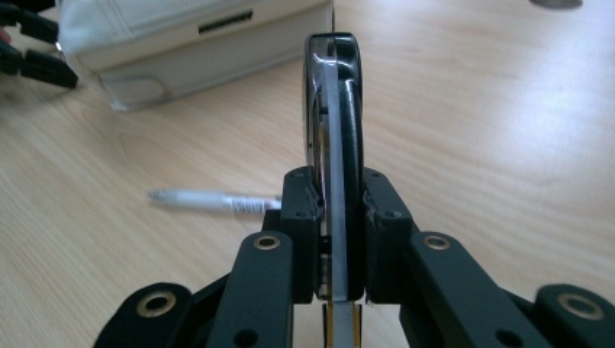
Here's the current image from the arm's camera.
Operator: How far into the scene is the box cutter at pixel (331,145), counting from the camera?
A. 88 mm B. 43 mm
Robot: A
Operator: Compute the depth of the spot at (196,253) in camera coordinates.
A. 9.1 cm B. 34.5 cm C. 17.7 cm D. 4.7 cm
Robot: C
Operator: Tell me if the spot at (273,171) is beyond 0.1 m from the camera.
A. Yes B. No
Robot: A
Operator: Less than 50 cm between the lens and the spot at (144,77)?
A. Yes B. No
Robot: A
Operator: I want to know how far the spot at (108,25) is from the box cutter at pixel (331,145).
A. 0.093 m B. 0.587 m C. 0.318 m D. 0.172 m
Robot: D
